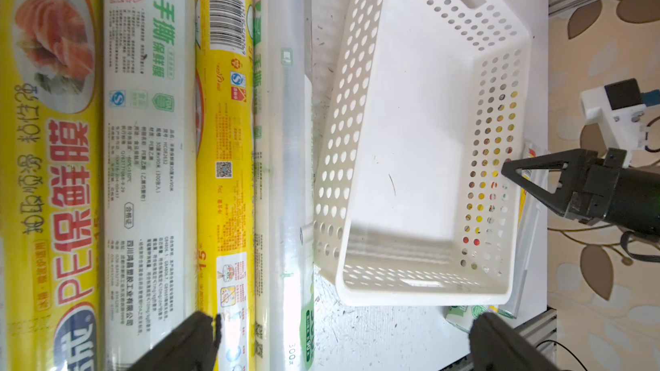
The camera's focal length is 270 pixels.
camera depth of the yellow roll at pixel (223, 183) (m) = 0.186
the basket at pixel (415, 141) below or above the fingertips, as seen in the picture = above
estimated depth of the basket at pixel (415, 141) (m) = 0.361
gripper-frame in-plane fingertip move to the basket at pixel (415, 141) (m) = 0.094 to the right and 0.040 down
